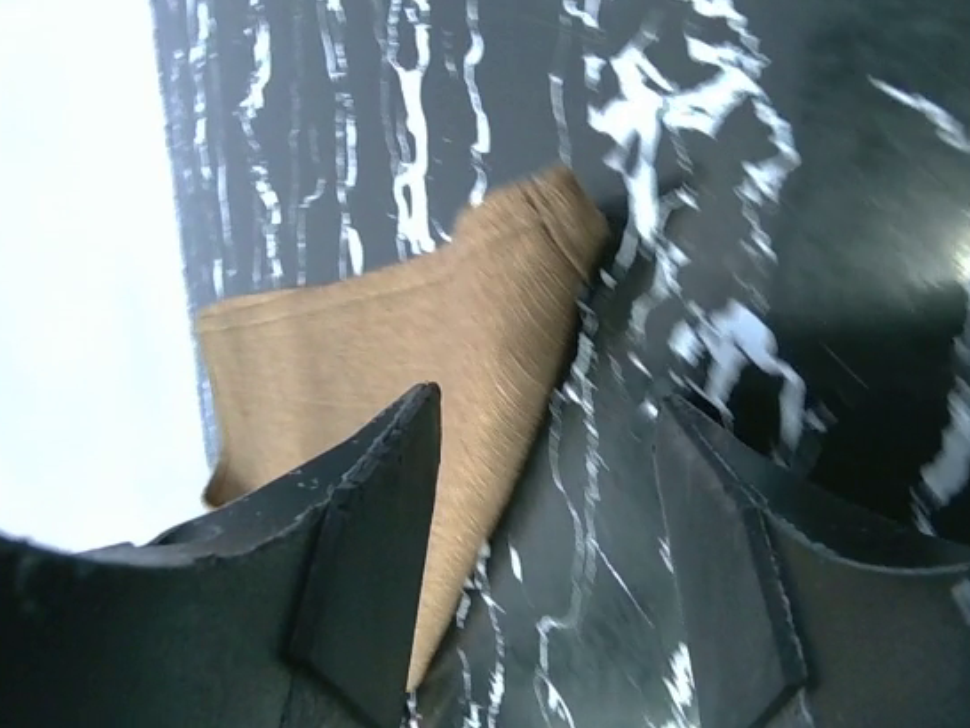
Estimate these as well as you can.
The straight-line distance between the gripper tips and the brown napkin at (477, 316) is 1.3 inches.
